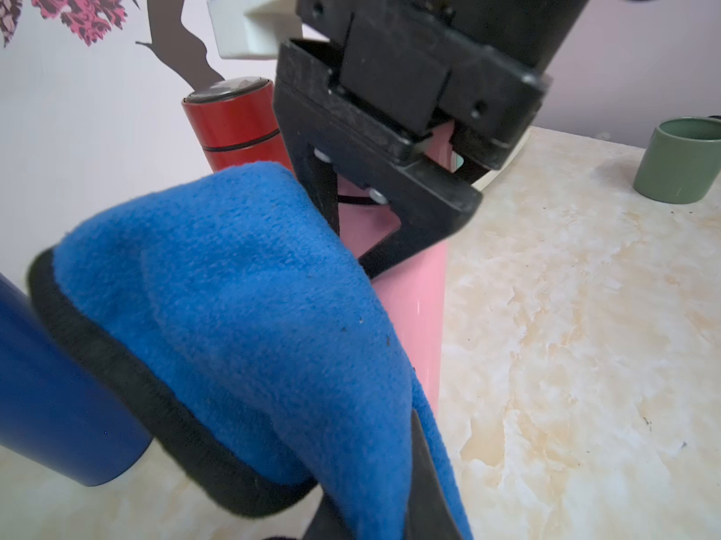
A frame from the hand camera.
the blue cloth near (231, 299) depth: 65 mm
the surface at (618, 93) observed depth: 515 mm
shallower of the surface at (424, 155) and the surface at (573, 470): The surface at (424, 155)
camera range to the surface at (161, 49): 419 mm
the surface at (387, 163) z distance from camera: 77 mm
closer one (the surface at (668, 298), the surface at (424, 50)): The surface at (424, 50)
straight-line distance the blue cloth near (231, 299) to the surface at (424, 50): 66 mm
